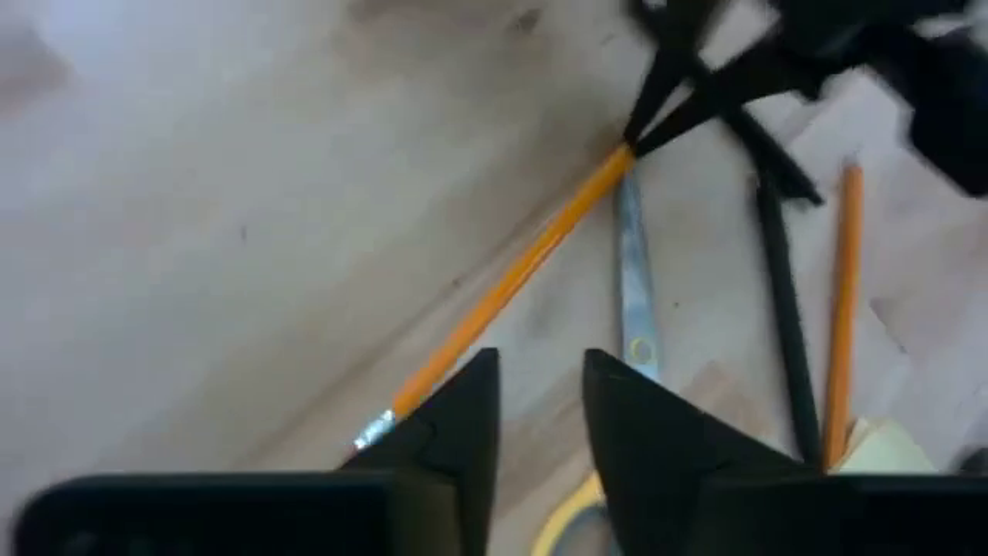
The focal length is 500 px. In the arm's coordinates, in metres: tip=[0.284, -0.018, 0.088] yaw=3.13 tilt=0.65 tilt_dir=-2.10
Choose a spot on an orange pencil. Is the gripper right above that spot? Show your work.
Orange pencil: at (510, 294)
Going straight down, the gripper lands at: (446, 374)
Error right in the image ≈ 0.026 m
Error up in the image ≈ 0.031 m
Image right, in the arm's axes = (cos(yaw), sin(yaw)) = (cos(3.13), sin(3.13)) = (-1.000, 0.012)
Image up, in the arm's axes = (-sin(yaw), cos(yaw)) = (-0.012, -1.000)
Move = error right × image right + error up × image up = 0.026 × (-1.000, 0.012) + 0.031 × (-0.012, -1.000) = (-0.026, -0.031) m
Target = tip + move = (0.284, -0.018) + (-0.026, -0.031) = (0.258, -0.049) m
Length of the move = √((-0.026)² + (-0.031)²) = 0.040 m
Lined up (within 0.02 m)? 0.040 ≥ 0.02, so no
